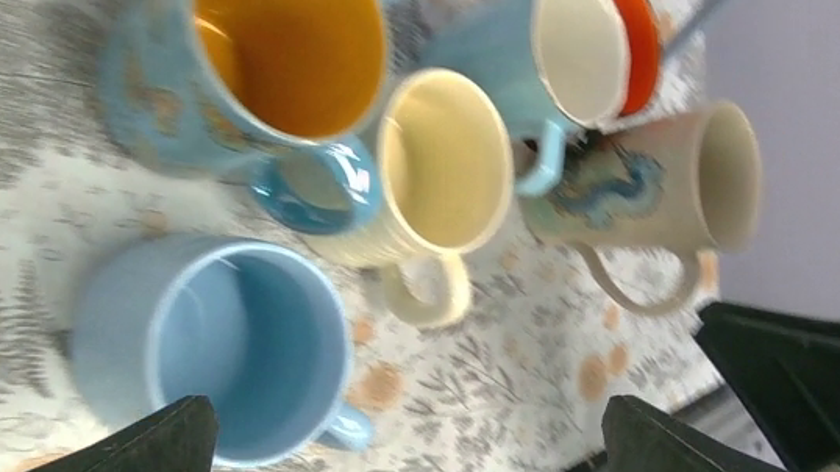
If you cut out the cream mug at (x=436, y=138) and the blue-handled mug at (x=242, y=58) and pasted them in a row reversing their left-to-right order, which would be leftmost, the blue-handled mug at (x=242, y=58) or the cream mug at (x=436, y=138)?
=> the cream mug
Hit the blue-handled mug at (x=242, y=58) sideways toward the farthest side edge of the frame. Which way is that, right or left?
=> right
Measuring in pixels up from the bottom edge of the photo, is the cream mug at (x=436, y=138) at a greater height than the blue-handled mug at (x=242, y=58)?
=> no
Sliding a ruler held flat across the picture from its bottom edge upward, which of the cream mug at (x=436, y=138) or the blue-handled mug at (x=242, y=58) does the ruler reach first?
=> the cream mug
